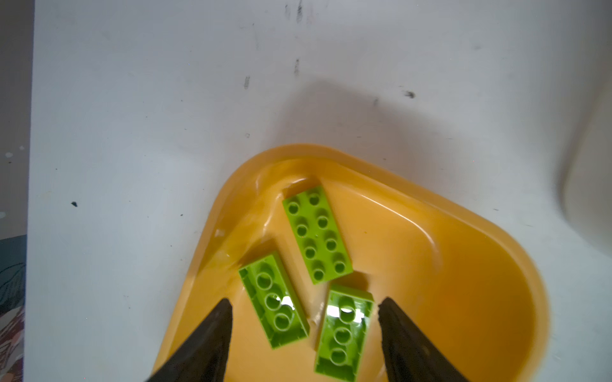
what is distance of the mustard yellow container located at (x=431, y=204) to the camera
Answer:
9.5 cm
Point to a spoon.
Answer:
spoon not visible
